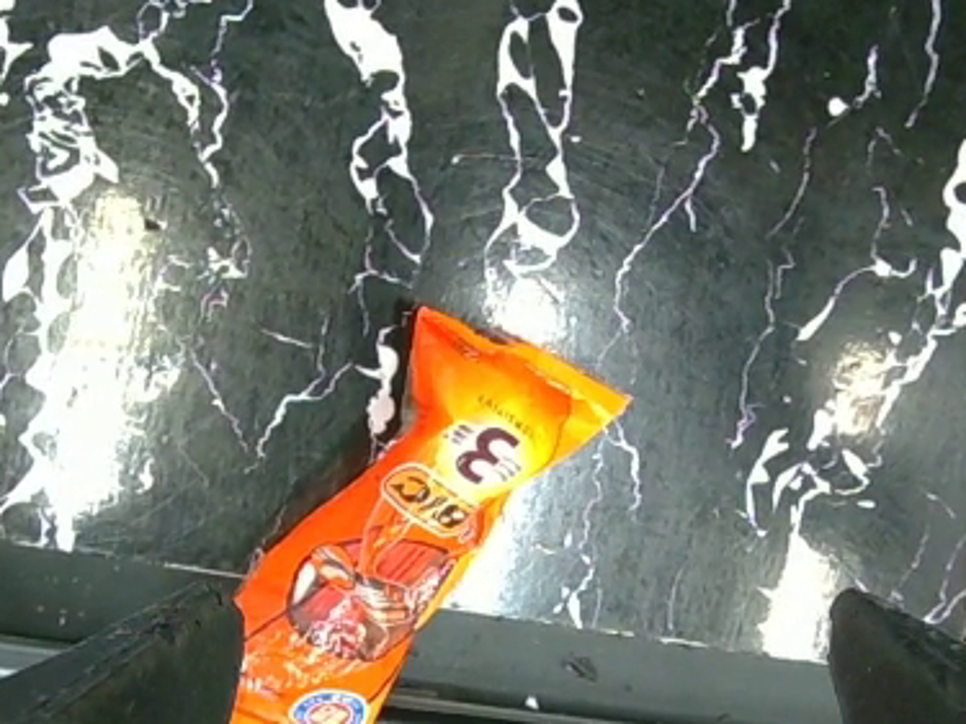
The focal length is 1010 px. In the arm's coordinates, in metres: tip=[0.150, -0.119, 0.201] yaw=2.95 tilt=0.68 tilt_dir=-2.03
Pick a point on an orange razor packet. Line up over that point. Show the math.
Orange razor packet: pixel (336, 599)
Spot straight below the gripper: (435, 442)
Error right in the picture ≈ -0.030 m
Error up in the picture ≈ -0.050 m
Picture right, in the arm's axes = (cos(yaw), sin(yaw)) = (cos(2.95), sin(2.95)) = (-0.982, 0.190)
Picture up, in the arm's axes = (-sin(yaw), cos(yaw)) = (-0.190, -0.982)
Move = error right · picture right + error up · picture up = -0.030 · (-0.982, 0.190) + (-0.050) · (-0.190, -0.982) = (0.039, 0.043) m
New position = tip + move = (0.150, -0.119) + (0.039, 0.043) = (0.189, -0.076) m
Length of the move = √(0.039² + 0.043²) = 0.058 m
Already lined up (within 0.02 m)? 0.058 ≥ 0.02, so no
